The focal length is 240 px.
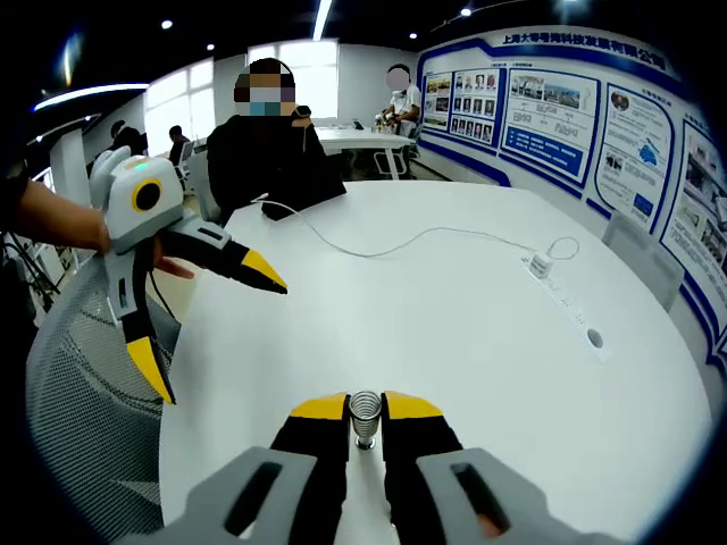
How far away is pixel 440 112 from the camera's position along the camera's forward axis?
3.025 metres

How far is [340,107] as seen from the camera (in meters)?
3.457

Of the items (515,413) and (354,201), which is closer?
(515,413)

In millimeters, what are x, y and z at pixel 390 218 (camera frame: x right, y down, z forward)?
(49, -134, 500)

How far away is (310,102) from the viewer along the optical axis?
3.302 meters

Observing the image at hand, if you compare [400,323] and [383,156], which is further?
[383,156]

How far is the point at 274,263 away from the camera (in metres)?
0.366

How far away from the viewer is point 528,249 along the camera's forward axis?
44.0 cm

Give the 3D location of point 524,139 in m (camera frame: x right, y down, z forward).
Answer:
(1.607, -1.457, 1.745)

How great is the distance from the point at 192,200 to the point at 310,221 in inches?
145.60

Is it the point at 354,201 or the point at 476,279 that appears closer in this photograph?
the point at 476,279

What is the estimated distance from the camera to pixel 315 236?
43.4 centimetres

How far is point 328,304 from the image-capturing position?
11.86 inches

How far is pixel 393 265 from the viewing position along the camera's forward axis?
14.58 inches

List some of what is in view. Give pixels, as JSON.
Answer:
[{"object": "spring", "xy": [364, 416]}]

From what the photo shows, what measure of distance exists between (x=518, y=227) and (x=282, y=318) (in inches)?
23.01

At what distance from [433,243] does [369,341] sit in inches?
9.74

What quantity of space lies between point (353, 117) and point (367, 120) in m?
0.262
